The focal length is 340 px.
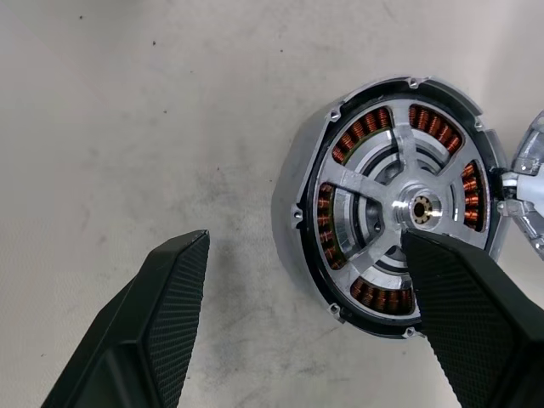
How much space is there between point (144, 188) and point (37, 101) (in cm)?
4.2

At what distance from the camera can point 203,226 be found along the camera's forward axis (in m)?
0.123

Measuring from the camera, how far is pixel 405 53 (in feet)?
0.486

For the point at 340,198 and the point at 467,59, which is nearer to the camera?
the point at 340,198

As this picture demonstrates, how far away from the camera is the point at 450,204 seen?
0.129 metres

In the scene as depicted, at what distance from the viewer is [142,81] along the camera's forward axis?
4.56 inches

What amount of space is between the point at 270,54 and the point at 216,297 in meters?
0.095

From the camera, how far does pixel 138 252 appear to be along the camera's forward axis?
0.118m

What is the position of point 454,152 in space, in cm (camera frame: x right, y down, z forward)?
(7.3, -2.0, 13.1)

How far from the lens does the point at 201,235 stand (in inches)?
3.80

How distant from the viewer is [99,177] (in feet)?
0.369

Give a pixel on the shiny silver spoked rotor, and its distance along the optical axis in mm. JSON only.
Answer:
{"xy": [399, 208], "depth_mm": 119}

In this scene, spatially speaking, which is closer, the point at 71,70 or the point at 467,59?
the point at 71,70

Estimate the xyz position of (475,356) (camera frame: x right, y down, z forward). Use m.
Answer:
(0.041, 0.030, 0.066)

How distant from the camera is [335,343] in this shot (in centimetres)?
14.1

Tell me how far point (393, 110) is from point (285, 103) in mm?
40

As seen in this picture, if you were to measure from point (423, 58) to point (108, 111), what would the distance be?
5.29 inches
